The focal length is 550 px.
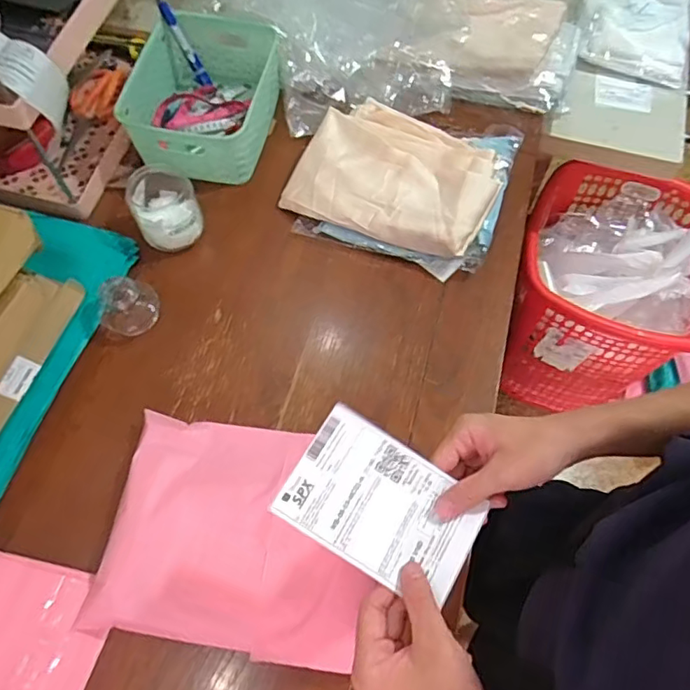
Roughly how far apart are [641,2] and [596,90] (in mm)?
183

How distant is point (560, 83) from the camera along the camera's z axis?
0.90 meters

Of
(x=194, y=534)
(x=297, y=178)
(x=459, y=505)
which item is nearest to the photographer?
(x=459, y=505)

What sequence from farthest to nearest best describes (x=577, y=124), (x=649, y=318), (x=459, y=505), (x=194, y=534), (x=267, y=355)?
(x=649, y=318) → (x=577, y=124) → (x=267, y=355) → (x=194, y=534) → (x=459, y=505)

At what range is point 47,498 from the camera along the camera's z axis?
2.207 ft

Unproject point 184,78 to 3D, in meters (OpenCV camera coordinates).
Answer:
(-0.271, -0.449, 0.965)

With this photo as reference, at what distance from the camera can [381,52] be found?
924 millimetres

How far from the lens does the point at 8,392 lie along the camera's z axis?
67.3cm

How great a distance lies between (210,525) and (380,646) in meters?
0.28

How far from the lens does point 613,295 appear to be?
3.661ft

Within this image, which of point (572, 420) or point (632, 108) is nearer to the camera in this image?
point (572, 420)

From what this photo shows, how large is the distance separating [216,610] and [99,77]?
2.865ft

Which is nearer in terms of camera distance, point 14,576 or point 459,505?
point 459,505

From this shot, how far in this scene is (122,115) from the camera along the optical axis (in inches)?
32.44

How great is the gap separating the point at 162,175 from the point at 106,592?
1.827 feet

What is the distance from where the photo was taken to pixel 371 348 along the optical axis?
0.74m

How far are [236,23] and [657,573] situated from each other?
0.94m

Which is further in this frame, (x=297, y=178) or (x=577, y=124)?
(x=577, y=124)

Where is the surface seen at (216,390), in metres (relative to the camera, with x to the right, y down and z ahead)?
(-0.165, 0.060, 0.716)

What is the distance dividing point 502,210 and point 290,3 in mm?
476

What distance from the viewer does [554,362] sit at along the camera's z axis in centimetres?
124.5

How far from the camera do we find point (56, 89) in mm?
712

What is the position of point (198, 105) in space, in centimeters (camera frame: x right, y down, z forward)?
(-23.9, -39.1, 93.2)
